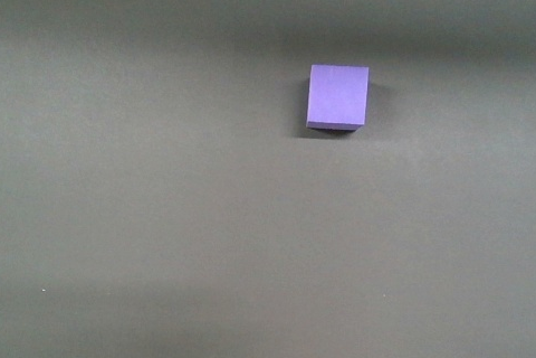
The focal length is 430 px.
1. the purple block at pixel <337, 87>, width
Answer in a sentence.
A gripper closing on the purple block at pixel <337, 87> needs an opening of about 6 centimeters.
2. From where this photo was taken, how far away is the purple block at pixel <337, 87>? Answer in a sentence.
Relative to the camera, the purple block at pixel <337, 87> sits at a depth of 46 centimeters.
